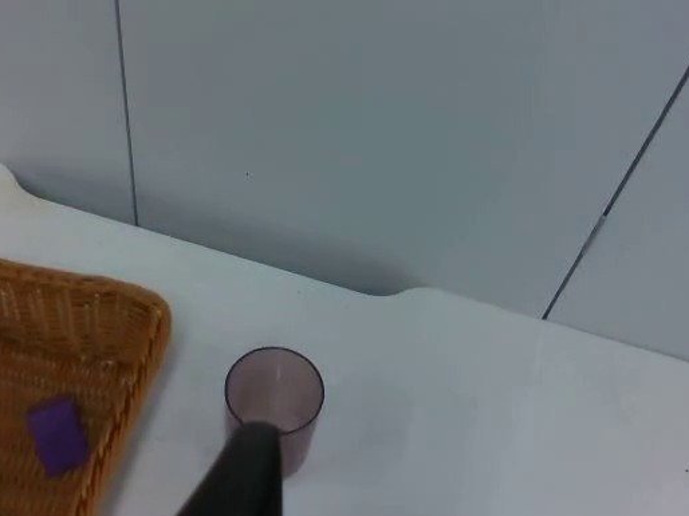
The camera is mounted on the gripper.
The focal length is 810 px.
Whats the length of the block
(in inches) Use a full sentence. -> The estimated length of the block is 2.1 in.
Estimate depth: the block. (in inches) Use a full sentence. -> The camera depth at the block is 23.5 in.
